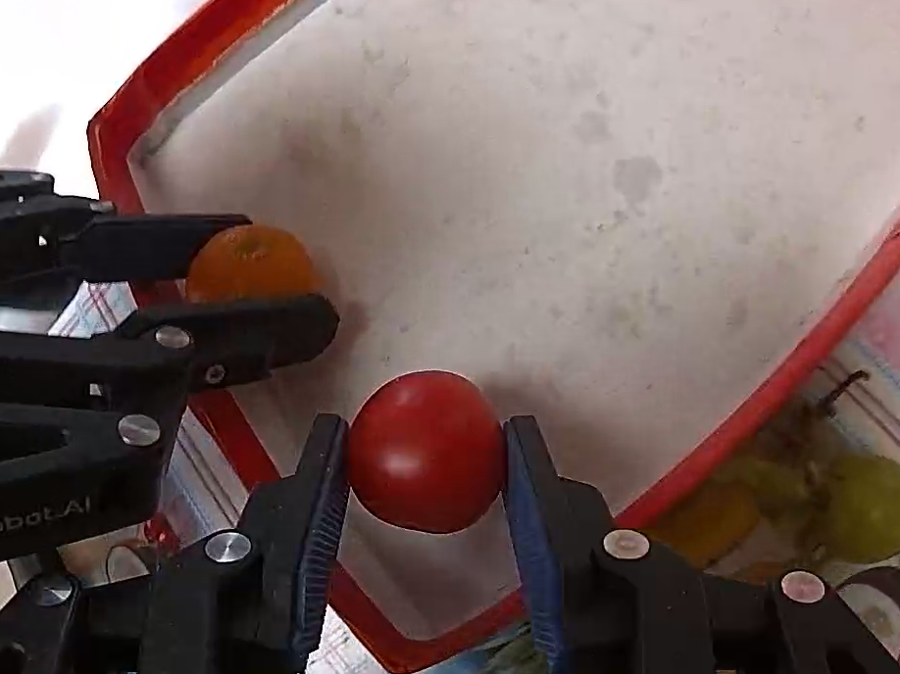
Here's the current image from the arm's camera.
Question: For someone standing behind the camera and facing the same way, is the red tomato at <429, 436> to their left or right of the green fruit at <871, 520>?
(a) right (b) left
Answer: b

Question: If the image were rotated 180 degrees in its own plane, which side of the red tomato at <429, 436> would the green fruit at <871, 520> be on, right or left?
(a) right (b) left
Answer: b

